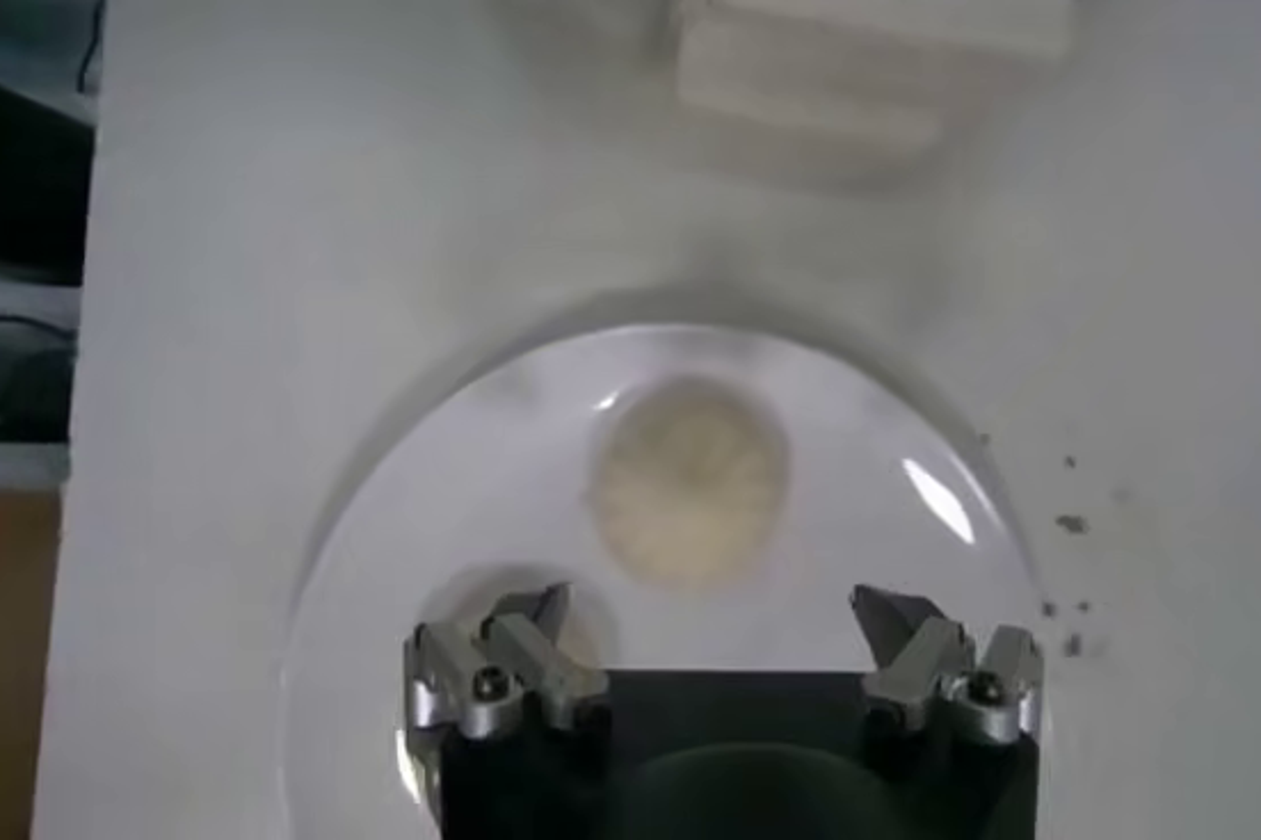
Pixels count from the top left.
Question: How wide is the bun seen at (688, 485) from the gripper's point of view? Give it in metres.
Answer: It's about 0.081 metres across.

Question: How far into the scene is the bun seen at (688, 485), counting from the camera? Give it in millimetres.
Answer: I'd estimate 313 millimetres.

